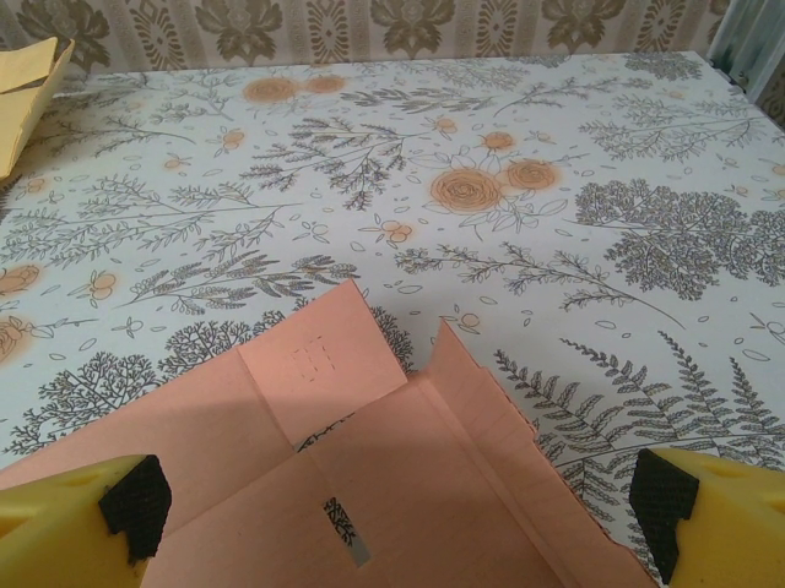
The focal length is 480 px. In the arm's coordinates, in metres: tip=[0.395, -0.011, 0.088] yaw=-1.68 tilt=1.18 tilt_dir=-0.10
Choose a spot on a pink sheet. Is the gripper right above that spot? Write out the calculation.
Pink sheet: pixel (368, 478)
Going straight down, the gripper lands at: (405, 567)
Gap right in the image: about -0.011 m
Gap up in the image: about 0.027 m
Image right, in the arm's axes = (cos(yaw), sin(yaw)) = (cos(-1.68), sin(-1.68)) = (-0.109, -0.994)
Image up, in the arm's axes = (-sin(yaw), cos(yaw)) = (0.994, -0.109)
Move = gap right * image right + gap up * image up = -0.011 * (-0.109, -0.994) + 0.027 * (0.994, -0.109) = (0.028, 0.008) m
New position = tip + move = (0.395, -0.011) + (0.028, 0.008) = (0.423, -0.003) m
Length of the move = sqrt(0.028^2 + 0.008^2) = 0.029 m
Lined up (within 0.02 m)? 0.029 >= 0.02, so no
